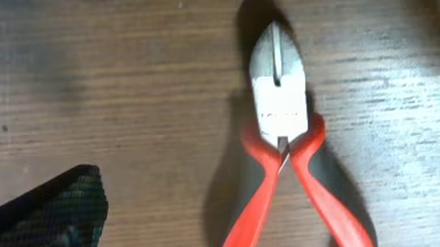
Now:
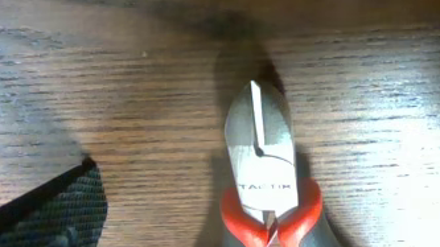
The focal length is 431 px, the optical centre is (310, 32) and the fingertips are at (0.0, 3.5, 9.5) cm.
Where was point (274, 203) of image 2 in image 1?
[287, 128]
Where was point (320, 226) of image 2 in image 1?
[323, 152]
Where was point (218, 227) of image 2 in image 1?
[237, 157]
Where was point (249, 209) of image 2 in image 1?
[266, 135]
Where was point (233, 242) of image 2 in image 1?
[252, 164]
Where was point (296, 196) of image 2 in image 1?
[306, 121]
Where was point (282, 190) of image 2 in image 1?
[294, 117]
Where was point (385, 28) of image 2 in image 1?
out of view
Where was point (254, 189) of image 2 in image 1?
[271, 117]
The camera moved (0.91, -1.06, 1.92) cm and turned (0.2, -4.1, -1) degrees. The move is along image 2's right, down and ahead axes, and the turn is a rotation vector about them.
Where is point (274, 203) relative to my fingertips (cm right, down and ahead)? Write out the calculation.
Match in image 1: (287, 128)
Lens distortion: small
Without the rotation = (287, 128) rotated by (-0.2, 4.1, 1) degrees = (316, 129)
Parallax in y = 129 − 203 = -74 px
Pixels from centre = 129 − 32 = 97 px
Depth = (focal length × move down − pixels from centre × move ahead) ÷ parallax = (431 × (-1.06) − 97 × 1.92) ÷ (-74) = (-456.86 − 186.24) ÷ (-74) = -643.1 ÷ (-74) = 8.7 cm
Right of the camera = (x − centre x) × depth ÷ focal length = (274 − 310) × 8.7 ÷ 431 = -0.7 cm
Down from the camera = (y − centre y) × depth ÷ focal length = (203 − 32) × 8.7 ÷ 431 = 3.5 cm
From the fingertips = (right, down, depth) − fingertips = (-0.7, 3.5, 8.7) − (0.0, 3.5, 9.5) = (-0.7, 0.0, -0.8) cm
Is that point where the fingertips would close? yes
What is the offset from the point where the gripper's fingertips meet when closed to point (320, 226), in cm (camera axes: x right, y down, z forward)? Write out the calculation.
Match in image 1: (323, 152)
Lens distortion: small
Without the rotation = (323, 152) rotated by (-0.2, 4.1, 1) degrees = (352, 155)
Parallax in y = 155 − 226 = -71 px
Pixels from centre = 155 − 32 = 123 px
Depth = (focal length × move down − pixels from centre × move ahead) ÷ parallax = (431 × (-1.06) − 123 × 1.92) ÷ (-71) = (-456.86 − 236.16) ÷ (-71) = -693.02 ÷ (-71) = 9.8 cm
Right of the camera = (x − centre x) × depth ÷ focal length = (320 − 310) × 9.8 ÷ 431 = 0.2 cm
Down from the camera = (y − centre y) × depth ÷ focal length = (226 − 32) × 9.8 ÷ 431 = 4.4 cm
From the fingertips = (right, down, depth) − fingertips = (0.2, 4.4, 9.8) − (0.0, 3.5, 9.5) = (0.2, 0.9, 0.3) cm
Is that point where the fingertips would close? yes
